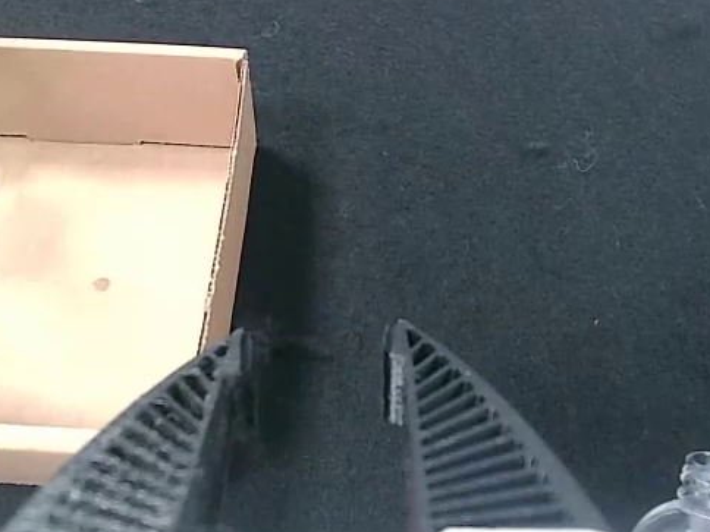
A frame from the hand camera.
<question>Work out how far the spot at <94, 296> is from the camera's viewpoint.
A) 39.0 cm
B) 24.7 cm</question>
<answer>B</answer>
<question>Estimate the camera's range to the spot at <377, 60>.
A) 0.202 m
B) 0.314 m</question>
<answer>B</answer>
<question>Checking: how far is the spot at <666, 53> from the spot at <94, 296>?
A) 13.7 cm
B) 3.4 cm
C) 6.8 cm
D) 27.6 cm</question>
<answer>D</answer>
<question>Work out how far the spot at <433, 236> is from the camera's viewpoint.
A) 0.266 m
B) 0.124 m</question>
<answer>A</answer>
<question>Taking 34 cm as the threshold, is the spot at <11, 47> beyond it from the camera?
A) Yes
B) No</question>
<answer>B</answer>
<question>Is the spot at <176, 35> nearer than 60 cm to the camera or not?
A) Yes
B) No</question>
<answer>A</answer>
